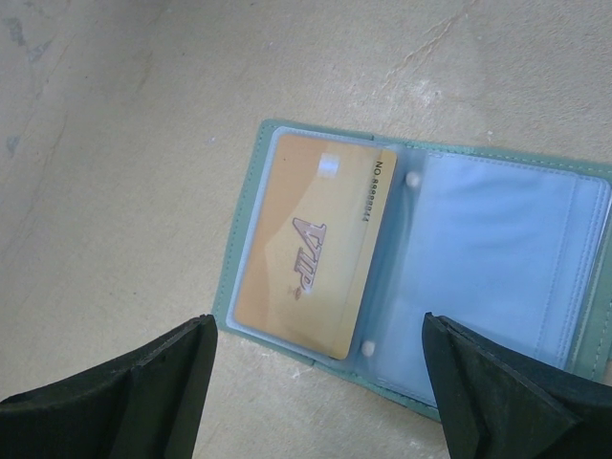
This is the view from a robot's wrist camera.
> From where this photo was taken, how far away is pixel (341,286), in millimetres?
167 mm
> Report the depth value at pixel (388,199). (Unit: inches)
6.5 in
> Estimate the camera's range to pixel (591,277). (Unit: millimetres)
134 mm
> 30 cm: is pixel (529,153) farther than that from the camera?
No
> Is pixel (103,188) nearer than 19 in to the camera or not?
Yes
